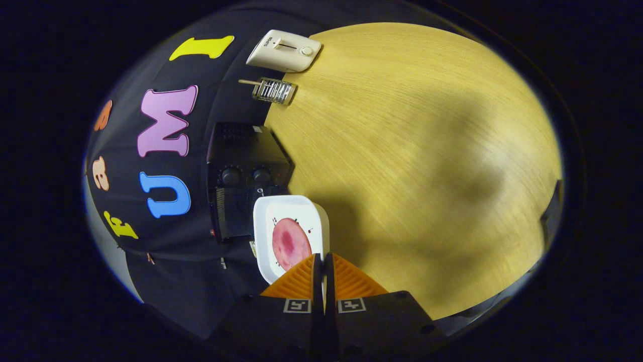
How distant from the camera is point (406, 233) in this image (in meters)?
0.18

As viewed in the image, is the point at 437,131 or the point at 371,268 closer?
the point at 437,131

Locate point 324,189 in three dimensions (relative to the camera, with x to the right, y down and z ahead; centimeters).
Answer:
(-0.3, 1.4, 29.0)

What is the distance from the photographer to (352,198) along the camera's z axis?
246 mm

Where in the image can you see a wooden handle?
(248, 82)

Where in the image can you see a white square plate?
[271,213]

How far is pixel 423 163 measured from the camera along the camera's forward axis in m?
0.17

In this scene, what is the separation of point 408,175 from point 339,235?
0.16 meters

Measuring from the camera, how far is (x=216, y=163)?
0.25 metres

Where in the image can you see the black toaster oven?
(241, 146)

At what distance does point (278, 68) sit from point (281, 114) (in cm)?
16.5

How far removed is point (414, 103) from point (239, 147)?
341mm

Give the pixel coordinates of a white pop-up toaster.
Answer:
(284, 50)

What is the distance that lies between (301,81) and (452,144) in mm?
378

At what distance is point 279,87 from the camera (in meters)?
0.34

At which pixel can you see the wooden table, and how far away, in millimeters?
(427, 151), 160 millimeters

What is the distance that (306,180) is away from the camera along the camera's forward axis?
327mm

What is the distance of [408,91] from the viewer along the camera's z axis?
0.16m

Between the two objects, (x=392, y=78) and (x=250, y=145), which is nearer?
(x=392, y=78)

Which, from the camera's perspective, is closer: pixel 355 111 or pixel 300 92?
pixel 355 111

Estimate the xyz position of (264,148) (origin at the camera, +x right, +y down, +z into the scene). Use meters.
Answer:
(-0.141, -0.093, 0.348)

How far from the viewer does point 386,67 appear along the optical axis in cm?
17.5
